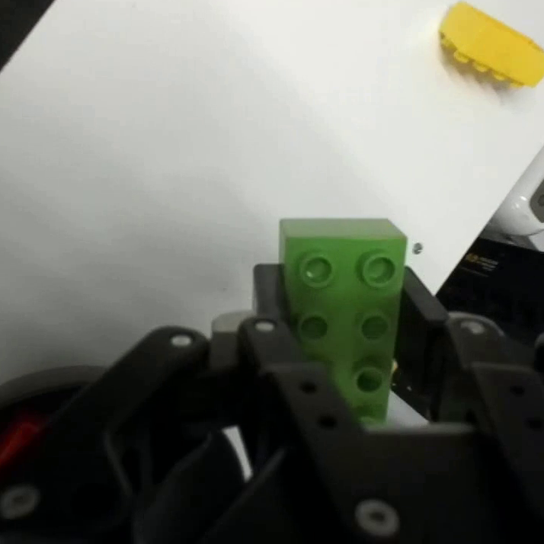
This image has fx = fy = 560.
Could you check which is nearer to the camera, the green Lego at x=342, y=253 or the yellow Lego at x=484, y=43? The green Lego is the nearer one.
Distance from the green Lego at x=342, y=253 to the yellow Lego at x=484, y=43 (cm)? Somewhere around 24.9 cm.
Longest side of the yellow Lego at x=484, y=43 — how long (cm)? Approximately 7.2 cm.
